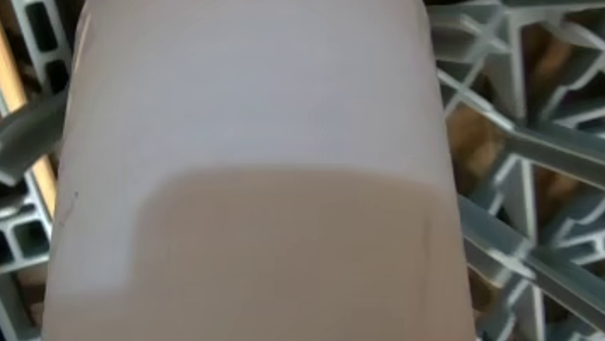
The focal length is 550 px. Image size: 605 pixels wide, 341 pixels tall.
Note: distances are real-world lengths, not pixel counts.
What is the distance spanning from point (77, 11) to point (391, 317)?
0.149 metres

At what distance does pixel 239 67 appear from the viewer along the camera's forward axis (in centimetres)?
8.2

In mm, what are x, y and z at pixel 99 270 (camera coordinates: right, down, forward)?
(-28, 14, 74)

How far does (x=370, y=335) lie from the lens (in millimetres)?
72

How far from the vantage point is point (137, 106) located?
0.269 ft

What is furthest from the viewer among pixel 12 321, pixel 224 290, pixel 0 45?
pixel 12 321

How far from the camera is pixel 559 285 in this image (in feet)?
0.693

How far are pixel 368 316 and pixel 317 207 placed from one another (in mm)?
16

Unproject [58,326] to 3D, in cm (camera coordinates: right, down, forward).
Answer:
(-3.5, 2.3, 7.6)

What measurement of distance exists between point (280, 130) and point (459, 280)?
37 millimetres

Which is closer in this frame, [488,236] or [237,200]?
[237,200]

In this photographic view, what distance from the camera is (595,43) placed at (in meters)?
0.203

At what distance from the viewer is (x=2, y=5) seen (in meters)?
0.164

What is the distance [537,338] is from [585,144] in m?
0.095

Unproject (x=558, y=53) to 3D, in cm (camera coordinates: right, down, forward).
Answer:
(9.3, -4.3, 21.5)

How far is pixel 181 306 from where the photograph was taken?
0.069m

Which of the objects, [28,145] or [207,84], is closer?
[207,84]

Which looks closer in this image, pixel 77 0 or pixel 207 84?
pixel 207 84

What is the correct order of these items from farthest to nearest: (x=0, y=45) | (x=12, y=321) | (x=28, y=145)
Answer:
(x=12, y=321), (x=0, y=45), (x=28, y=145)

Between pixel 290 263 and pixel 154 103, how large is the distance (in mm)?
32

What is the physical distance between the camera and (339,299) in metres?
0.072

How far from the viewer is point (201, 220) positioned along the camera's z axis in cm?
7.3
